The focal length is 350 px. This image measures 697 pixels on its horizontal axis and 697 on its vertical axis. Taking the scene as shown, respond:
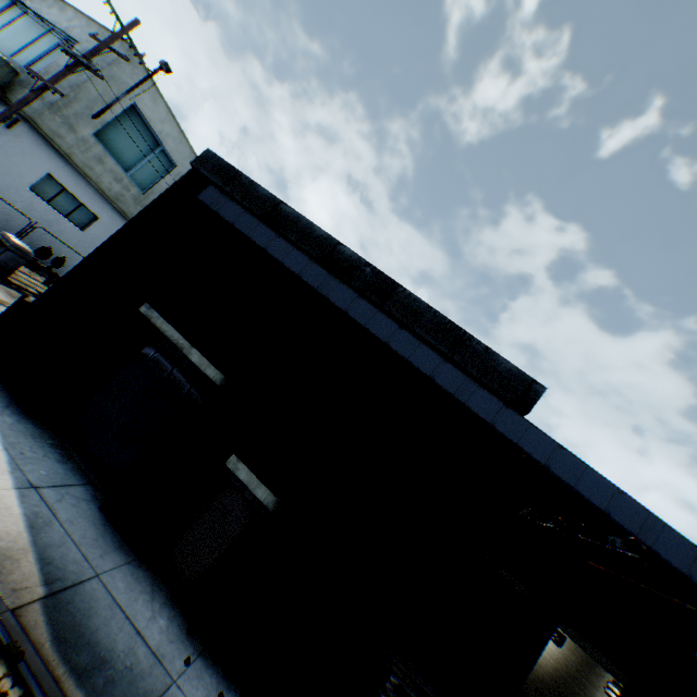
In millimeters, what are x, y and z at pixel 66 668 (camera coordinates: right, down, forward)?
(-3203, 3637, 3965)

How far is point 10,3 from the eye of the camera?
1620 cm

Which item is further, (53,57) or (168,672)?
(53,57)

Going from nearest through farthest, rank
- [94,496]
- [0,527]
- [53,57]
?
1. [0,527]
2. [94,496]
3. [53,57]

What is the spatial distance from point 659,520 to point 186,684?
6.86 m

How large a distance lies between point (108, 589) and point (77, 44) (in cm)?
2074

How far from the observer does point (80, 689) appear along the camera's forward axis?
12.7 ft

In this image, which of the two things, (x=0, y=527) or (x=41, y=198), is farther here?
(x=41, y=198)

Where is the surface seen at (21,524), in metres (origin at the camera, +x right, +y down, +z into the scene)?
(-4.74, 2.55, 5.04)

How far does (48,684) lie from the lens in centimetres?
371

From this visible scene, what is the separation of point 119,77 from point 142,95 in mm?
1070

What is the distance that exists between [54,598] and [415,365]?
5.80 meters

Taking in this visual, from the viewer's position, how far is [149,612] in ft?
17.8

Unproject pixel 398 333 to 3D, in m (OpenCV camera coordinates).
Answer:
(0.81, -0.24, 5.72)

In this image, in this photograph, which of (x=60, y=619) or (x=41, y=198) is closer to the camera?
(x=60, y=619)

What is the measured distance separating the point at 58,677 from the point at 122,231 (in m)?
8.39

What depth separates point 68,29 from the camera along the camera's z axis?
14953 mm

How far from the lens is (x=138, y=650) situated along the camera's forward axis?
4.78 metres

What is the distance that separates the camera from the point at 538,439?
5.05 m

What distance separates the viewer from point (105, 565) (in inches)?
218

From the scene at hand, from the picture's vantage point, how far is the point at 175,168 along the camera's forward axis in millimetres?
18859

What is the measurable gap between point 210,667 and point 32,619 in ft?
8.95

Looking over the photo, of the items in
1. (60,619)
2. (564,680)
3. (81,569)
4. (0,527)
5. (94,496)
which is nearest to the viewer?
(60,619)
